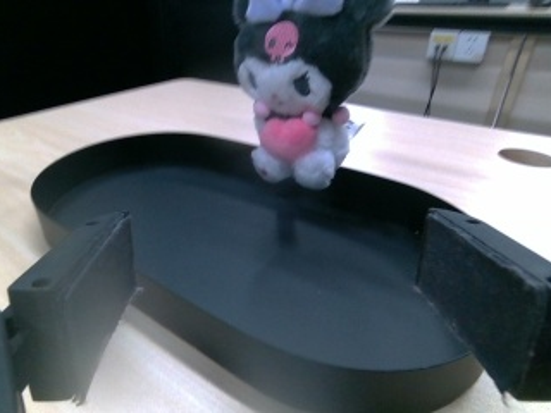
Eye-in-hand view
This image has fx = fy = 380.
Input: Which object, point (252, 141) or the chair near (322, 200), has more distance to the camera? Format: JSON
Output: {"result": null}
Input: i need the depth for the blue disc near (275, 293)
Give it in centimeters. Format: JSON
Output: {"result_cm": null}
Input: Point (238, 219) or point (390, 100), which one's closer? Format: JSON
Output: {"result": "point (238, 219)"}
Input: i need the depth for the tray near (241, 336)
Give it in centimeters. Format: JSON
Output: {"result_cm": 14.1}
